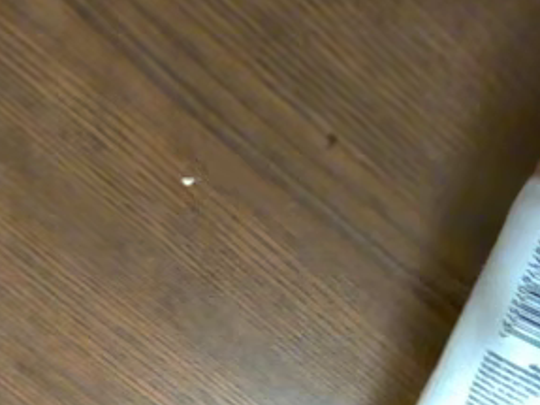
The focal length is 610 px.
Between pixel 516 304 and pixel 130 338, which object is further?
pixel 130 338

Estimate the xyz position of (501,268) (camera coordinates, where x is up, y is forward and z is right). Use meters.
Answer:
(-0.016, 0.156, 0.055)

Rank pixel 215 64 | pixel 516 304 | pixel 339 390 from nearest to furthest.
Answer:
pixel 516 304
pixel 215 64
pixel 339 390

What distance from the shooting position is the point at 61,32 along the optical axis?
16.8 cm

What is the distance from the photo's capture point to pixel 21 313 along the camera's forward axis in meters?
0.182

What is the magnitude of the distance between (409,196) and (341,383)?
6.2cm

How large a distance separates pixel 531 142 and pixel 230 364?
0.109 metres

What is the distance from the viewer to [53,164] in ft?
0.572

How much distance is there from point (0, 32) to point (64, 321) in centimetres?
8.7

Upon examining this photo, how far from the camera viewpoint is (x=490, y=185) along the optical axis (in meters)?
0.188

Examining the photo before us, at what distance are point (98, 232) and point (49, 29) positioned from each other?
59 mm

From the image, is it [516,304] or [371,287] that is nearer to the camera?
[516,304]

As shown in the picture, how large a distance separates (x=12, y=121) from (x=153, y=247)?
0.182ft

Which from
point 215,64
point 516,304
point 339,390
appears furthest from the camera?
point 339,390

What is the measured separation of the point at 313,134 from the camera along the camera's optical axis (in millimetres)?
180

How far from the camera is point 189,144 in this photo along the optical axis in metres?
0.177

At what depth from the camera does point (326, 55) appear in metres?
0.177

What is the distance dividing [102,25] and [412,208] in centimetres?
10.3

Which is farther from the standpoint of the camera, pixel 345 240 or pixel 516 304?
pixel 345 240

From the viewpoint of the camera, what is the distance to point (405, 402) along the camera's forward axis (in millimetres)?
199

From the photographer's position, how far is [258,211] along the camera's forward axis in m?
0.183

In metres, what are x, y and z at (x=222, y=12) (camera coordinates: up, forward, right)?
(0.052, 0.172, -0.014)

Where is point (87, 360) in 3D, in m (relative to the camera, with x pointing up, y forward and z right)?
(-0.050, 0.186, -0.058)
